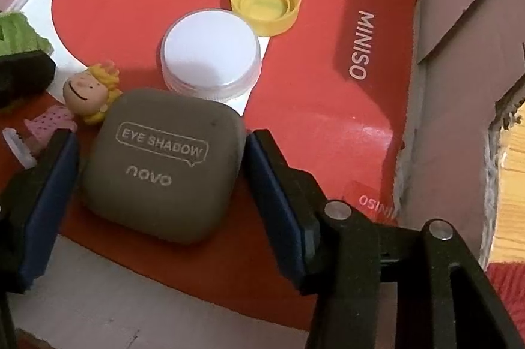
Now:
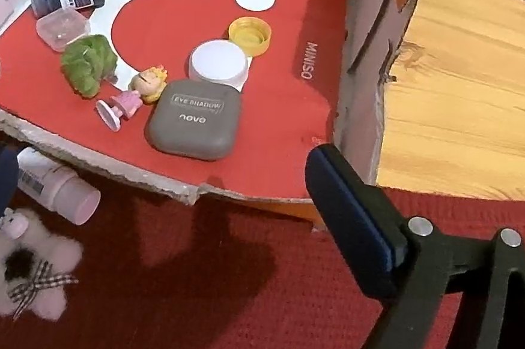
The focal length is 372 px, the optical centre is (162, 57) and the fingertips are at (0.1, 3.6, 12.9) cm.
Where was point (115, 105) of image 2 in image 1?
[29, 136]
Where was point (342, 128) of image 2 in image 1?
[407, 170]
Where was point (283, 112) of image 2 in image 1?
[317, 145]
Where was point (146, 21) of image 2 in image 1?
out of view
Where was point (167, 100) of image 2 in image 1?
[111, 131]
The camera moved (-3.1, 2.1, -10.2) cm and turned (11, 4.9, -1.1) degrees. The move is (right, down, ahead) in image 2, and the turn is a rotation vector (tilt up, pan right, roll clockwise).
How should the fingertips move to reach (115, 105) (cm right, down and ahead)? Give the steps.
Same point in image 1: (29, 136)
Lens distortion: small
With the camera's turn undone = (29, 136) rotated by (-11, -4.9, 1.1) degrees = (-20, 216)
Shift in x = -20 - 115 = -135 px
Pixels from centre = -20 - 162 = -182 px
Depth = (focal length * move right - pixels from centre * move ahead) / shift = (372 * (-3.1) - (-182) * (-10.2)) / (-135) = (-1153.2 - 1856.4) / (-135) = -3009.6 / (-135) = 22.3 cm
Right of the camera = (x - centre x) * depth / focal length = (115 - 162) * 22.3 / 372 = -2.8 cm
Down from the camera = (y - centre y) * depth / focal length = (105 - 57) * 22.3 / 372 = 2.9 cm
From the fingertips = (right, down, depth) - fingertips = (-2.8, 2.9, 22.3) - (0.1, 3.6, 12.9) = (-2.9, -0.7, 9.4) cm
Between the fingers? no
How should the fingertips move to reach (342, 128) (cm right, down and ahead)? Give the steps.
Same point in image 1: (407, 170)
Lens distortion: significant, but it mostly cancels in the depth
With the camera's turn undone = (407, 170) rotated by (-11, -4.9, 1.1) degrees = (378, 250)
Shift in y = 250 - 128 = 122 px
Pixels from centre = 250 - 57 = 193 px
Depth = (focal length * move down - pixels from centre * move ahead) / shift = (372 * 2.1 - 193 * (-10.2)) / 122 = (781.2 - (-1968.6)) / 122 = 2749.8 / 122 = 22.5 cm
Right of the camera: about 12.1 cm
Down from the camera: about 4.8 cm
From the fingertips = (right, down, depth) - fingertips = (12.1, 4.8, 22.5) - (0.1, 3.6, 12.9) = (12.0, 1.2, 9.6) cm
Between the fingers? no
